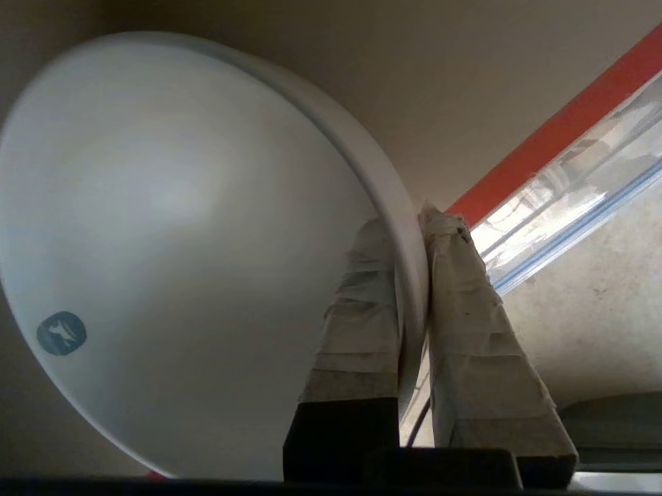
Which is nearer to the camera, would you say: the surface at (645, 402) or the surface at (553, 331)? the surface at (645, 402)
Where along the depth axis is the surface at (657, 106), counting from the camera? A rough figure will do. 0.26 metres
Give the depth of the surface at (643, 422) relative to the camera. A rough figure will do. 0.45 metres
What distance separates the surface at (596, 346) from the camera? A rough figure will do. 0.60 metres
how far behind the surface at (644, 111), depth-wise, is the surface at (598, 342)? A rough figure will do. 0.33 metres
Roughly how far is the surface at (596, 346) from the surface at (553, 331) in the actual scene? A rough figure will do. 0.06 metres
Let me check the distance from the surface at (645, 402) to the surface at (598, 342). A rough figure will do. 0.10 metres
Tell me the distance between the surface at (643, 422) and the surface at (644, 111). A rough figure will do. 0.36 metres
